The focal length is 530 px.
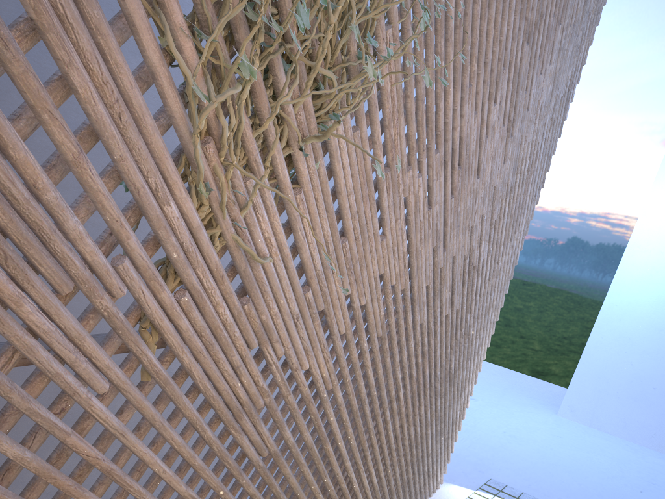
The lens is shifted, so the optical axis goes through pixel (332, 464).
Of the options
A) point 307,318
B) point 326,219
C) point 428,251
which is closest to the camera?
point 326,219

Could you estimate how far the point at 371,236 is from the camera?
1.87 m

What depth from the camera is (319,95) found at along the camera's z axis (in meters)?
1.35

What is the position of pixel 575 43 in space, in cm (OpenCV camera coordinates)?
(150, -260, 330)

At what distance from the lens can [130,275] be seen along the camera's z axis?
1.04 m

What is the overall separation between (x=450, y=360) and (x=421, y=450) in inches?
30.8

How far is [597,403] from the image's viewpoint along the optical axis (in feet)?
27.0

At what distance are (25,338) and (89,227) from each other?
1829mm

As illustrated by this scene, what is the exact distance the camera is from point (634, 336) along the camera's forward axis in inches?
306

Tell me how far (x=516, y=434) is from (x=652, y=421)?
2.37 meters

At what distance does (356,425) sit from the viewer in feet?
8.18

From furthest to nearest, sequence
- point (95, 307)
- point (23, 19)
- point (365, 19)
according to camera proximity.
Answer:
point (365, 19)
point (95, 307)
point (23, 19)

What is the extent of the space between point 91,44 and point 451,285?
236cm

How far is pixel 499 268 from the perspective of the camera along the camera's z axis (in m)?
3.79

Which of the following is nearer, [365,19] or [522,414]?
[365,19]

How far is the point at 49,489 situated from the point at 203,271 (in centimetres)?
205

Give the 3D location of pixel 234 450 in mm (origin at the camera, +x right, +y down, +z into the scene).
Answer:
(-317, -45, 1722)

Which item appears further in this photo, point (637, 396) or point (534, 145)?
point (637, 396)

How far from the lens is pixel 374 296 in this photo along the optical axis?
2086 millimetres

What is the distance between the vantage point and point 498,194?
307 cm

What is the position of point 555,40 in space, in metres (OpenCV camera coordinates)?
(1.22, -2.32, 2.92)

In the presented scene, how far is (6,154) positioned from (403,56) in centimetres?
137

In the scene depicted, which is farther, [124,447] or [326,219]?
[326,219]
